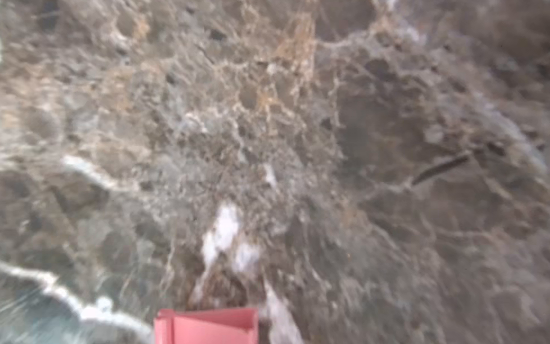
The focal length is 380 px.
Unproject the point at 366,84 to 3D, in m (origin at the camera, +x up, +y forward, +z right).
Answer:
(0.023, 0.116, 0.024)

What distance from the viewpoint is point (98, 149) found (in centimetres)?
10.2

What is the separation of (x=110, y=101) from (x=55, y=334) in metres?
0.07

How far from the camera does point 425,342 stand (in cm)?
11.4

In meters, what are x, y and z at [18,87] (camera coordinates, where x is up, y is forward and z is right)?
(0.023, 0.099, -0.075)

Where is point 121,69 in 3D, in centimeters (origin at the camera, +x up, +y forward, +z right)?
(2.8, 10.5, -4.5)

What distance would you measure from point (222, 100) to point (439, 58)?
0.204 ft

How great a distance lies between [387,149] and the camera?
0.12 meters

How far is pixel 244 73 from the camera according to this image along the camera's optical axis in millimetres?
111

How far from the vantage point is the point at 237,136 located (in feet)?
0.36

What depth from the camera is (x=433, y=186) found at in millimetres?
118

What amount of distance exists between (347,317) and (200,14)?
9.1 cm

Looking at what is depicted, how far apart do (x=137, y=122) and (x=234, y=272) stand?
0.162 feet

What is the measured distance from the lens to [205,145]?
4.24 inches

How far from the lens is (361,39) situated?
117 mm

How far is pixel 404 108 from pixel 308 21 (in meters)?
0.04

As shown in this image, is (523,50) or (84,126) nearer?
(84,126)

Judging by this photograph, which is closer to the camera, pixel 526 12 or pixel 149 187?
pixel 149 187

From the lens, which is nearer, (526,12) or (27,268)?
(27,268)

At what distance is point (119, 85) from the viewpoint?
105 millimetres

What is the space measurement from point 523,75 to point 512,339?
69 millimetres
